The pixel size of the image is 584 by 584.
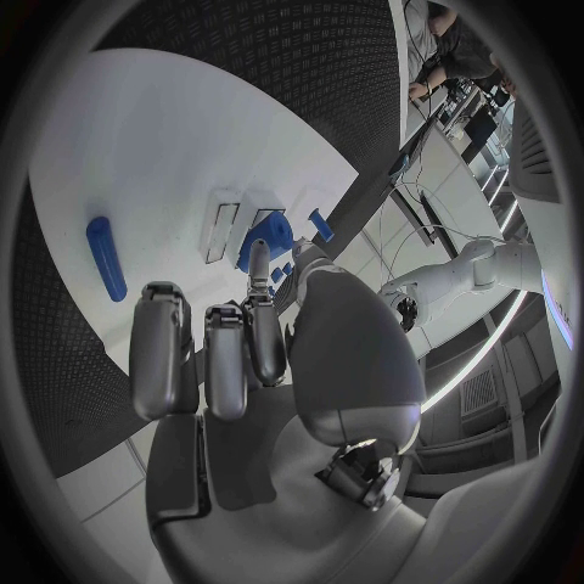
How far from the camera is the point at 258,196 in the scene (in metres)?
0.14

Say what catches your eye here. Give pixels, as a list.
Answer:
- long blue peg (106, 257)

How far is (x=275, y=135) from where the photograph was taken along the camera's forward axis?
10.4 centimetres

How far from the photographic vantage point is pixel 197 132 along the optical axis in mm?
65

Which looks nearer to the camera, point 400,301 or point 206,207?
point 206,207

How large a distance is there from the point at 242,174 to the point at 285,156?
4.3 centimetres

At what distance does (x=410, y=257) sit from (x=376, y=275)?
393 millimetres

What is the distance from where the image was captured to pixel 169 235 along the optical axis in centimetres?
9.7

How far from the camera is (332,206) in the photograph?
30.3cm

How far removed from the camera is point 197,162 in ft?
0.26

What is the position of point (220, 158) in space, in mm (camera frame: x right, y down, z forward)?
(-45, -69, 89)

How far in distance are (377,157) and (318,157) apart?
0.24 metres

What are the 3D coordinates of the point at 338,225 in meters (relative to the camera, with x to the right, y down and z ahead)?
(0.156, -0.161, 0.483)

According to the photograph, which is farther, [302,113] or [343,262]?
[343,262]

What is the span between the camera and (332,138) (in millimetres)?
153

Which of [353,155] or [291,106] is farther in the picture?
[353,155]

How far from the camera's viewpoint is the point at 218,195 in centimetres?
10.4

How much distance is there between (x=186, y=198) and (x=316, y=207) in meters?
0.20
